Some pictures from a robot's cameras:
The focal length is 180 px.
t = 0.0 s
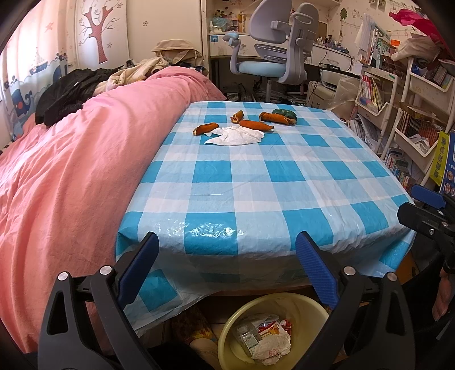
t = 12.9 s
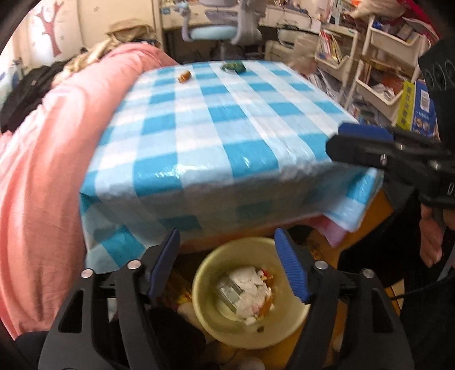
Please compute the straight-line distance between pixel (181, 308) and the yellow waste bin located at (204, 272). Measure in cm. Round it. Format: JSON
{"value_cm": 19}
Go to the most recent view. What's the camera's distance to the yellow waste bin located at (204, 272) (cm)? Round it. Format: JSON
{"value_cm": 29}
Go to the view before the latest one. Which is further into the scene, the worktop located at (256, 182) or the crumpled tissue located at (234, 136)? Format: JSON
{"value": "crumpled tissue"}
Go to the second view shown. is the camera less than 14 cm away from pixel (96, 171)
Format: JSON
{"value": false}
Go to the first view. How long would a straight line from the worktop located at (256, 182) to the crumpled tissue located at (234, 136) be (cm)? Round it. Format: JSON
{"value_cm": 14}
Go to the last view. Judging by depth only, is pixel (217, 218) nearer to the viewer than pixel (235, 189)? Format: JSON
{"value": false}
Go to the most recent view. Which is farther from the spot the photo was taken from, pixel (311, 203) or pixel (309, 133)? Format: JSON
{"value": "pixel (311, 203)"}
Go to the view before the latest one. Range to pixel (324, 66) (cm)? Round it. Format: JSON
{"value_cm": 107}
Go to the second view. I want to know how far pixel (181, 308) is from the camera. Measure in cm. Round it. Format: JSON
{"value_cm": 36}
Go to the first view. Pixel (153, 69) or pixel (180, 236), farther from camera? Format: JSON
{"value": "pixel (153, 69)"}
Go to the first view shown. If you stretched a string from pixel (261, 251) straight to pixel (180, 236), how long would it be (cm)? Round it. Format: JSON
{"value_cm": 9}
